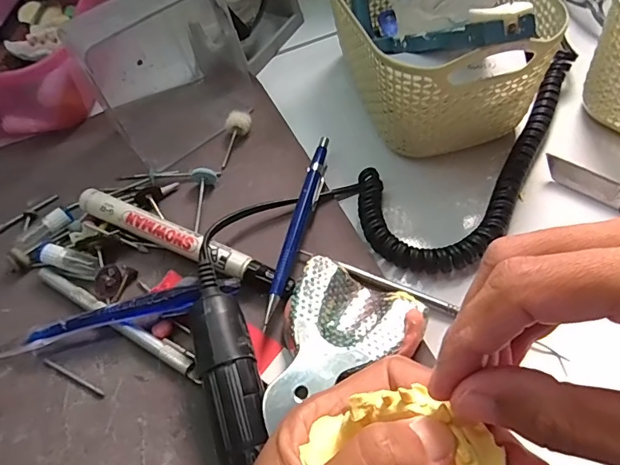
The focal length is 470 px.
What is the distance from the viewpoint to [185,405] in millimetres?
240

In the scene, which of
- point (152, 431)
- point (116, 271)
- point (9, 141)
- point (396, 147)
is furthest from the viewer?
point (9, 141)

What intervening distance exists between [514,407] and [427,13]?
22.4 cm

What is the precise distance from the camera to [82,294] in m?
0.273

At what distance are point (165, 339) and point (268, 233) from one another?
89 millimetres

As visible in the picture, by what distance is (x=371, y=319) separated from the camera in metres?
0.240

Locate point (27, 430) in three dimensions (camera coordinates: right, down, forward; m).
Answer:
(-0.140, 0.098, 0.241)

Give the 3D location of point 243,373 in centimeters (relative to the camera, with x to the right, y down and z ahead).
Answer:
(-3.0, 6.5, 21.8)

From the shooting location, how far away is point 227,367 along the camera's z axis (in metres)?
0.218

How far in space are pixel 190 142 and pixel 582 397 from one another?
28.8 cm

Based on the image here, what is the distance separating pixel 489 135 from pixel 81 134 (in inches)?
11.67

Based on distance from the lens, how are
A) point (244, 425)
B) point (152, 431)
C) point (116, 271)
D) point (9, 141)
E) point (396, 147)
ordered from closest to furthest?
point (244, 425) < point (152, 431) < point (116, 271) < point (396, 147) < point (9, 141)

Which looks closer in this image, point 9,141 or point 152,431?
point 152,431

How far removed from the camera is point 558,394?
0.125 meters

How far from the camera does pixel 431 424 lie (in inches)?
5.72

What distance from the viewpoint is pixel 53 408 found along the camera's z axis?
0.246 metres

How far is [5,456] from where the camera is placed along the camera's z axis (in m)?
0.236

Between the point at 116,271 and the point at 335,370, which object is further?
the point at 116,271

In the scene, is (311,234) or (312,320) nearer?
(312,320)

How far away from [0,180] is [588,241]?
368 millimetres

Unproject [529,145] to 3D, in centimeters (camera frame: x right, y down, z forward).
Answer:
(14.4, -5.7, 29.8)

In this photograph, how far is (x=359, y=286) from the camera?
0.260m
